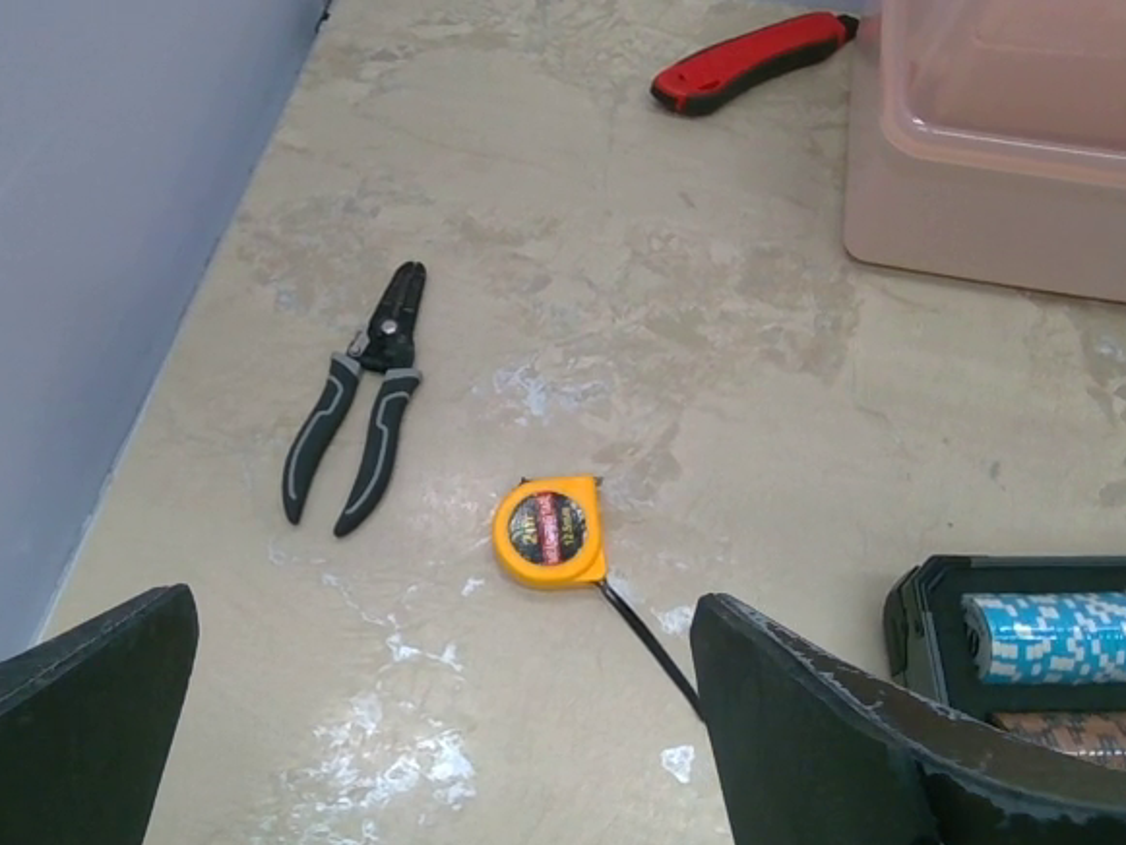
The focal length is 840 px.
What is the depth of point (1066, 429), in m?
0.455
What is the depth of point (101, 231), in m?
0.458
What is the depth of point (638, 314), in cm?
49.9
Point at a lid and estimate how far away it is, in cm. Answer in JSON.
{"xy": [1109, 92], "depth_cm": 35.5}
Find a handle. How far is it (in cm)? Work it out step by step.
Location: (402, 378)
Endpoints: (353, 527), (405, 368)
Size in the image = √((405 - 353)² + (527 - 368)²) = 167 px
Physical size ≈ 9.7 cm
Depth = focal length × physical size / size in the image = 840 × 9.7 / 167 = 48.8 cm
